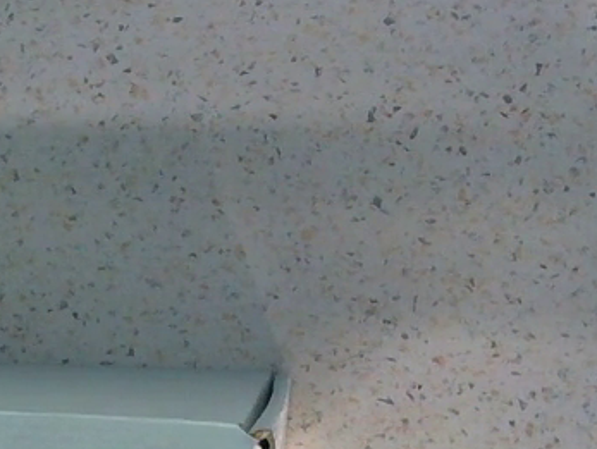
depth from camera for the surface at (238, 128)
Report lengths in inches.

9.7 inches.

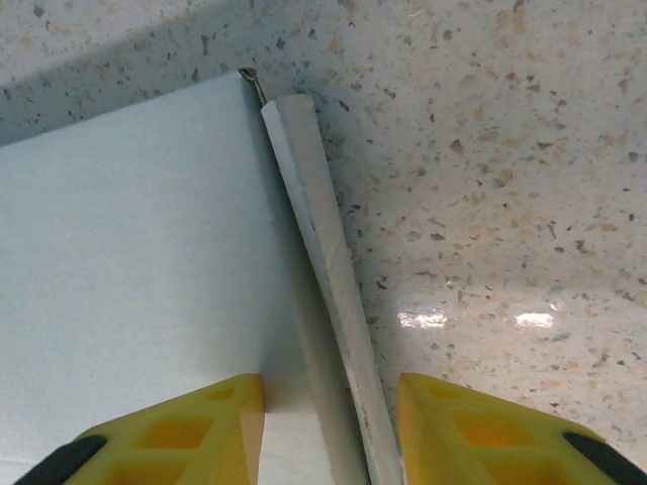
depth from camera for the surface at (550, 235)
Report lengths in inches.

3.9 inches.

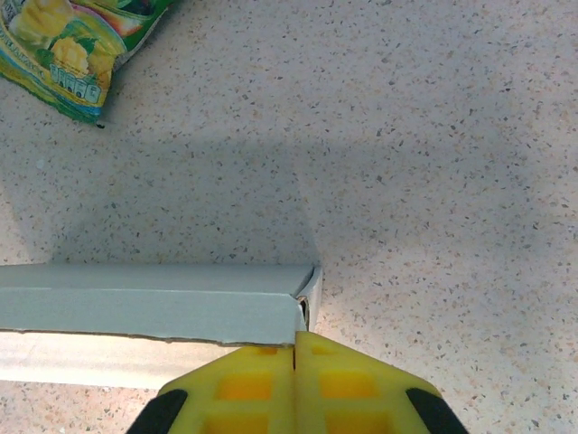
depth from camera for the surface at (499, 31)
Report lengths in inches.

9.3 inches.

